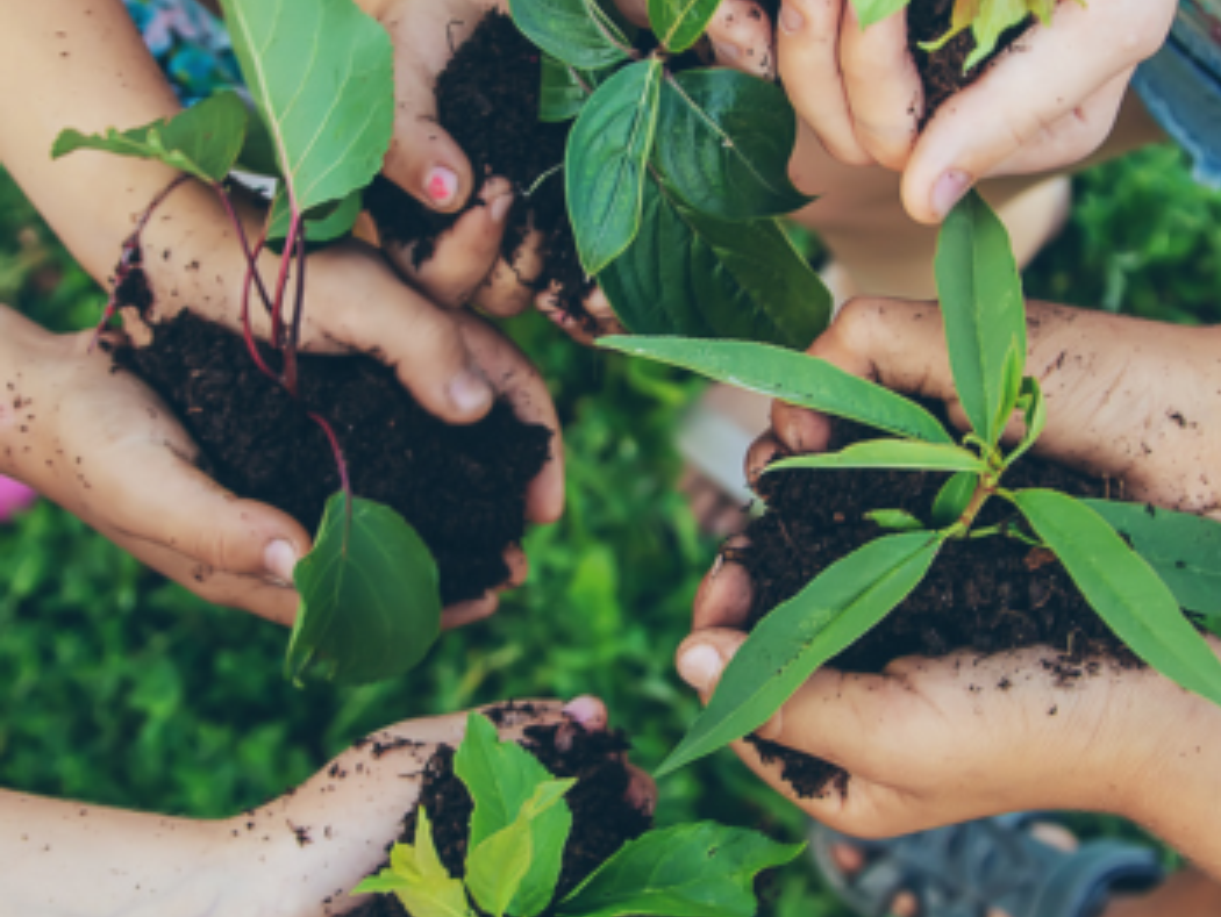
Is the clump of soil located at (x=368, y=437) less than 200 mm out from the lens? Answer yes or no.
No.
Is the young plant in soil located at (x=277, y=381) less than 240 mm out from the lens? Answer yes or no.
No.
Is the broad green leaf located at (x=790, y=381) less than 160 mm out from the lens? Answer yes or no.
No.
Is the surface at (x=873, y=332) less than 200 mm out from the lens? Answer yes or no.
No.
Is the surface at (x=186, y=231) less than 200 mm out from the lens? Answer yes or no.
No.
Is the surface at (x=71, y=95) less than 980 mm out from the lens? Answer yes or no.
Yes.
